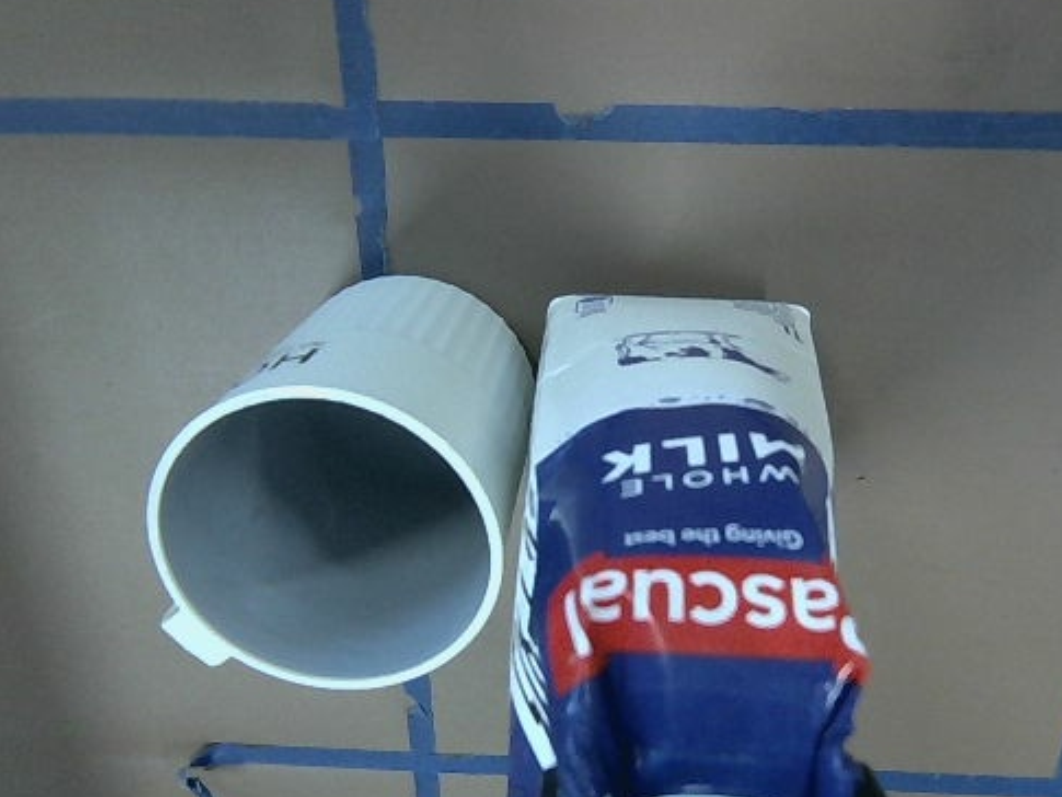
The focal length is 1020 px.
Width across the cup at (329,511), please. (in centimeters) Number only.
7.7
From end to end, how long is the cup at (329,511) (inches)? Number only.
4.5
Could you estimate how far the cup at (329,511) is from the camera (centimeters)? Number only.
31.4
